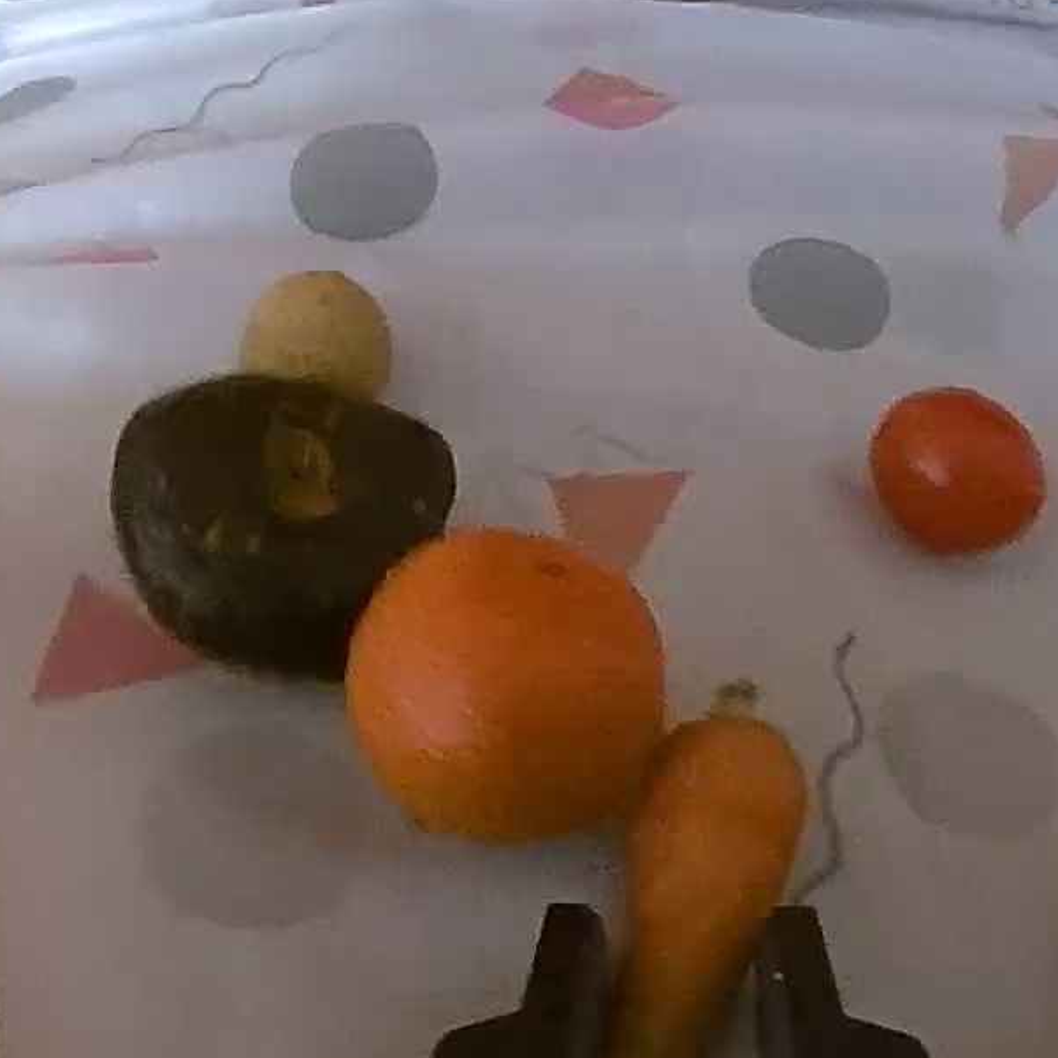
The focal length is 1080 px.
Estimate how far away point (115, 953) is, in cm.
11.6
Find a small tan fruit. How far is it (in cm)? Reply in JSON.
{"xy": [315, 327], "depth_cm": 16.7}
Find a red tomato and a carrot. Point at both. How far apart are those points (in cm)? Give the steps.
Red tomato: pixel (949, 463), depth ≈ 17.3 cm
Carrot: pixel (726, 795), depth ≈ 12.7 cm
Offset in the image plane ≈ 6.2 cm
Depth offset = 17.3 - 12.7 = 4.6 cm
Distance = √(offset in the image plane² + depth offset²) = √(6.2² + 4.6²) = 7.7 cm
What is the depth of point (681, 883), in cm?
12.3
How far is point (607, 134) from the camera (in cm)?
21.4
